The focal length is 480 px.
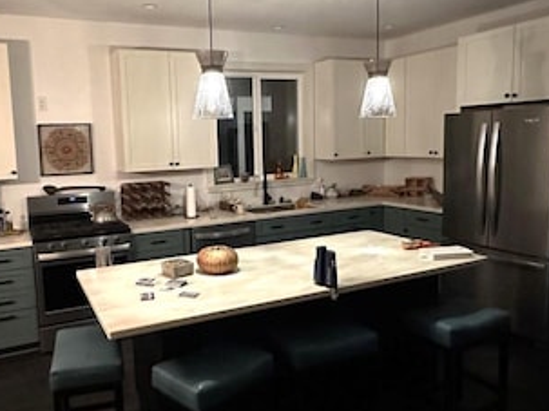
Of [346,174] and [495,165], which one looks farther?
[346,174]

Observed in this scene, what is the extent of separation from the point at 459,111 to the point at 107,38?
315 cm

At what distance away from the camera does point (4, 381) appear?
3.05m

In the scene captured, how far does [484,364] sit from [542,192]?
1.24 metres

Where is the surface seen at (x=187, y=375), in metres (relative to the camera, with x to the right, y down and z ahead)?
(-0.37, 0.69, 1.93)

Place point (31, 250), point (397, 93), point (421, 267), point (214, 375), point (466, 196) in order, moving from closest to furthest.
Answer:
1. point (214, 375)
2. point (421, 267)
3. point (31, 250)
4. point (466, 196)
5. point (397, 93)

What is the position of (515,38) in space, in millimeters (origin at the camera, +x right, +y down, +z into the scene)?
(1763, -1260, 3830)

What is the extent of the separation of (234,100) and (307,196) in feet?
4.37

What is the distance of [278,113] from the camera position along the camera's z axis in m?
5.17

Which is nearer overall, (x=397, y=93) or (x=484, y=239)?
(x=484, y=239)

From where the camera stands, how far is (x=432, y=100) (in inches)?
194

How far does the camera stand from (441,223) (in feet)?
14.9

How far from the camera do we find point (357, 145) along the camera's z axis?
5.30 m

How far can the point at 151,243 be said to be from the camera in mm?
3915

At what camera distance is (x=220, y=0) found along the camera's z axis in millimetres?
3615

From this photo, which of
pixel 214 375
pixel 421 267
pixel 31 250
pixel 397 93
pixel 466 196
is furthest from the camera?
pixel 397 93

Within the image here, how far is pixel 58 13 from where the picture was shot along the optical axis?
3654 mm

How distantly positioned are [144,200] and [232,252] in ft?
6.89

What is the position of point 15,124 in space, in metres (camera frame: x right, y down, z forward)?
(-2.19, -0.69, 3.71)

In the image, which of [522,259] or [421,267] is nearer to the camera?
[421,267]

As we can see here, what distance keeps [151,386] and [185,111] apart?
2660 mm

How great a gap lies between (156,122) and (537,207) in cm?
300

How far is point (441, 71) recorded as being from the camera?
4825mm
